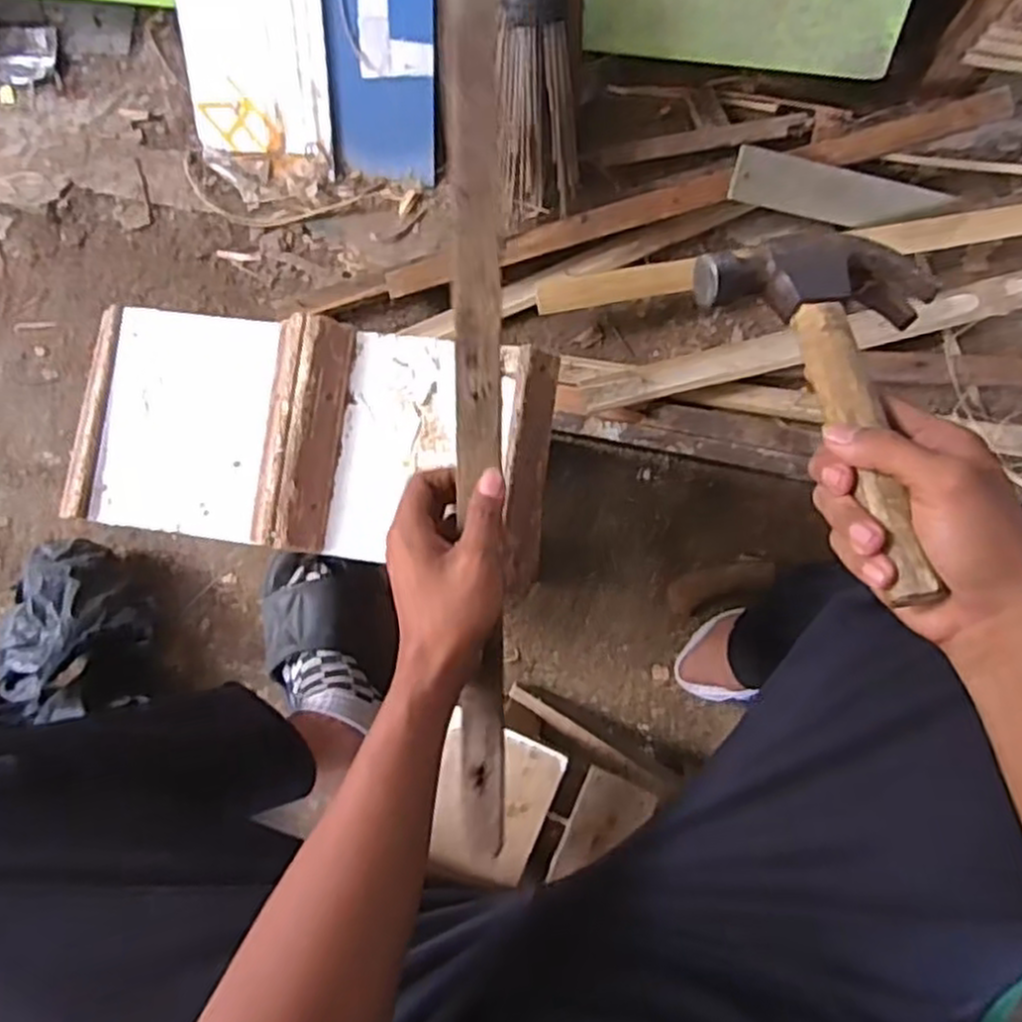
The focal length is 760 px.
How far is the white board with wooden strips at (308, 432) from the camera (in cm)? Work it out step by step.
Edges: (84, 394), (545, 476)
Real size ≈ 36.1 cm
Apparent size = √((545 - 84)² + (476 - 394)²) = 468 px
Distance = focal length × real size / apparent size = 760 × 36.1 / 468 = 58.6 cm
